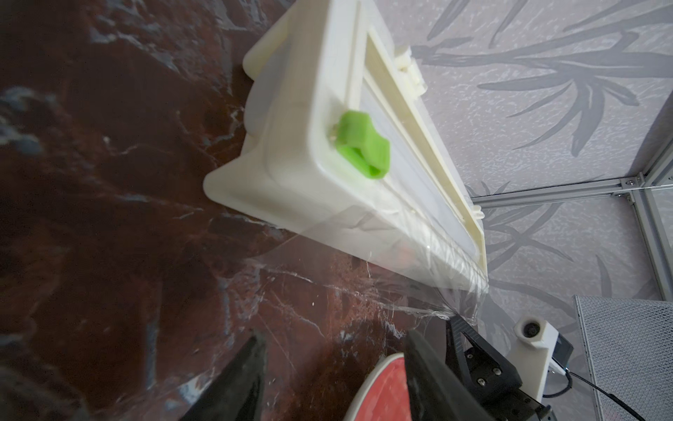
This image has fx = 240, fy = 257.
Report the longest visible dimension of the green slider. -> 2.1 cm.
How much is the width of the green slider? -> 1.1 cm.
